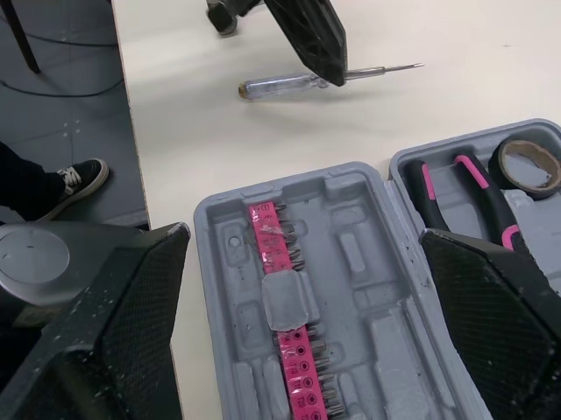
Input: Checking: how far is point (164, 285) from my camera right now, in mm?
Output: 82 mm
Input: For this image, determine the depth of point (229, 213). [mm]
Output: 225 mm
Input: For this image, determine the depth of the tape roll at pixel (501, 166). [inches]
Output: 8.7 in
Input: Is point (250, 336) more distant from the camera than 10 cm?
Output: yes
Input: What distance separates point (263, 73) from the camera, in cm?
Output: 28.2 cm
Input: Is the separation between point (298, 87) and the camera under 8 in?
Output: no
